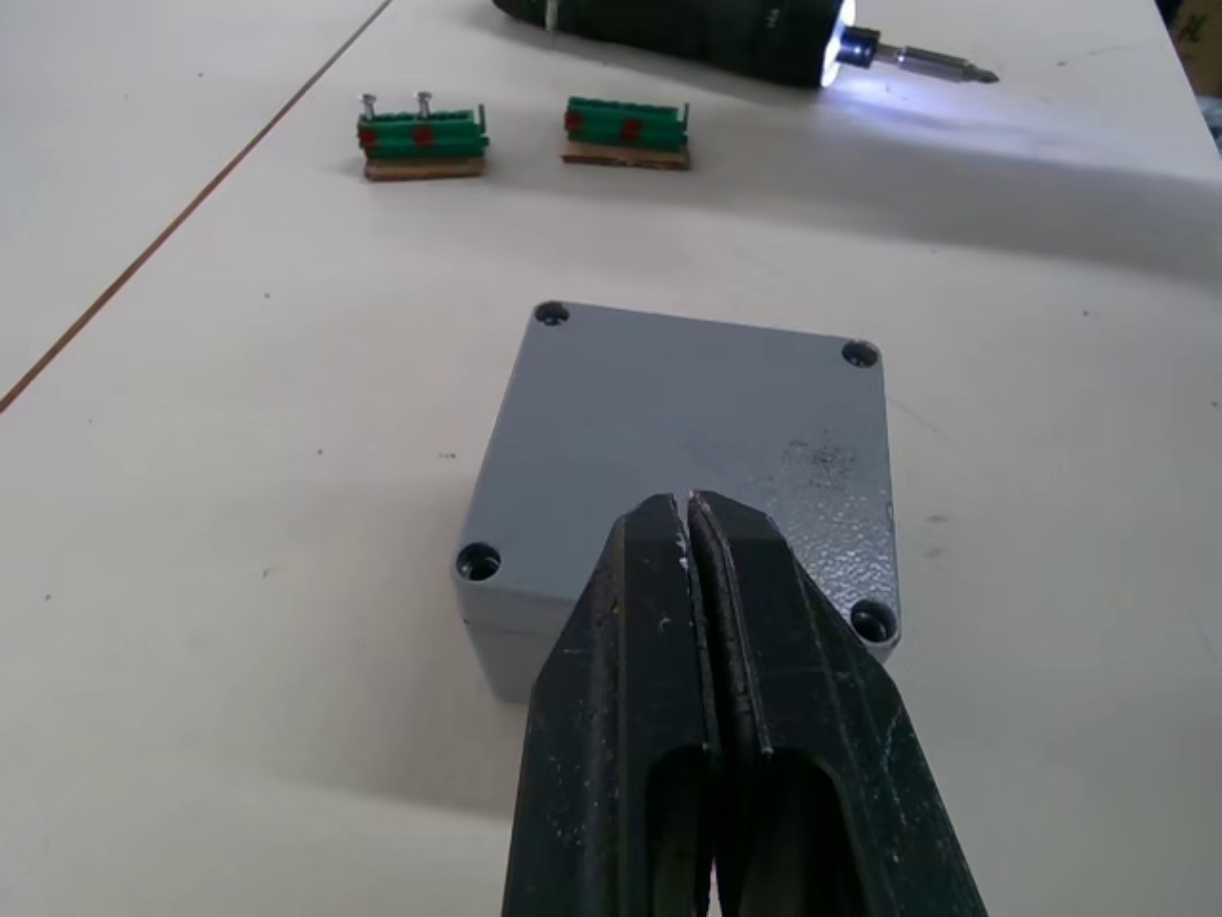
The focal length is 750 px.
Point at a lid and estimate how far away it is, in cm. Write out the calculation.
Pixel: (697, 434)
Edge pixels: (482, 473), (886, 451)
Span in pixels = √((886 - 482)² + (473 - 451)²) = 405 px
Physical span ≈ 7.4 cm
Depth = focal length · physical span / span in pixels = 750 · 7.4 / 405 = 13.7 cm
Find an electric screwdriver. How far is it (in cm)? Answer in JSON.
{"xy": [690, 29], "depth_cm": 31.8}
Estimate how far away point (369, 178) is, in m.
0.28
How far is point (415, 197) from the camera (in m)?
0.27
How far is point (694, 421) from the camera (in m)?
0.14
